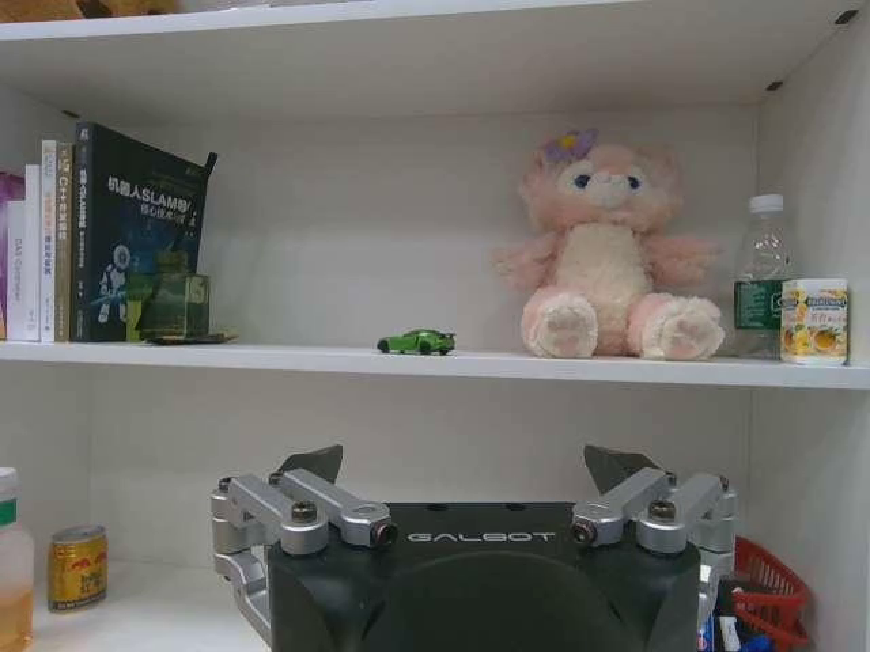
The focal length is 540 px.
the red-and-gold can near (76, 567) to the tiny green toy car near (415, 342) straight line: 0.54 metres
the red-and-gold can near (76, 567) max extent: 0.10 metres
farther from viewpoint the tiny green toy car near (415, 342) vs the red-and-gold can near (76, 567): the red-and-gold can
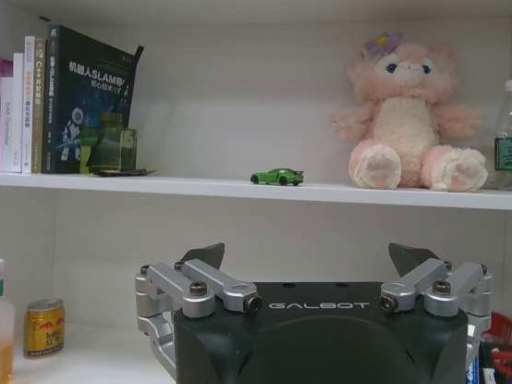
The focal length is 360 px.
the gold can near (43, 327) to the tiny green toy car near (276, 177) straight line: 0.54 metres
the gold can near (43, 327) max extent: 0.10 metres
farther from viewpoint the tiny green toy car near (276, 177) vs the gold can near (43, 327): the gold can
